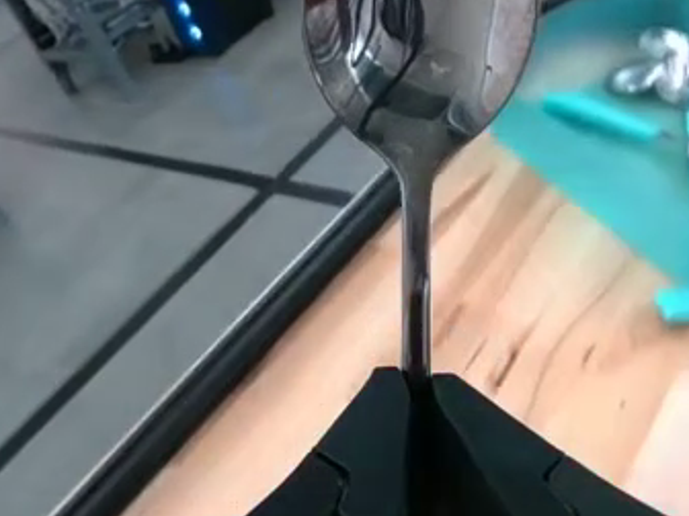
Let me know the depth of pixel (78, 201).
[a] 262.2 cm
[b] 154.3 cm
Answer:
a
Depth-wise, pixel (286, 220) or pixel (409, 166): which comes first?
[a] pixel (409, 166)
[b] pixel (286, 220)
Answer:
a
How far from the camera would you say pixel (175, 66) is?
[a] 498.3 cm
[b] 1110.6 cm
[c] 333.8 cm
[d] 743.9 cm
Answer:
c
